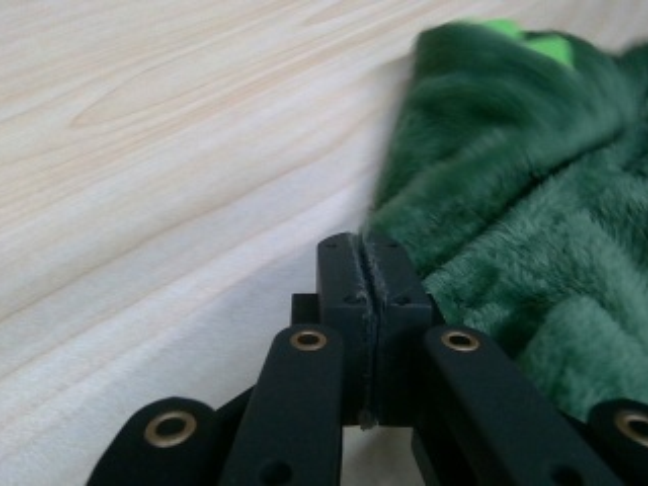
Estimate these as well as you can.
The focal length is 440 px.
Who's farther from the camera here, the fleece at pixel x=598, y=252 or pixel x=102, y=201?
pixel x=102, y=201
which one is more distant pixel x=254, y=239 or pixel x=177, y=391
pixel x=254, y=239
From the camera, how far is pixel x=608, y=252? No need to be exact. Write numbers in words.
ten centimetres
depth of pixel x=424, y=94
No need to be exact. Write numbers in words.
fourteen centimetres
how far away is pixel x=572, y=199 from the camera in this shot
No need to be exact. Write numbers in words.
eleven centimetres
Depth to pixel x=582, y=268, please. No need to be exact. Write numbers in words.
ten centimetres
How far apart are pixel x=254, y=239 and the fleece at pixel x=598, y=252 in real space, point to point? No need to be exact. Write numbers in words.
nine centimetres
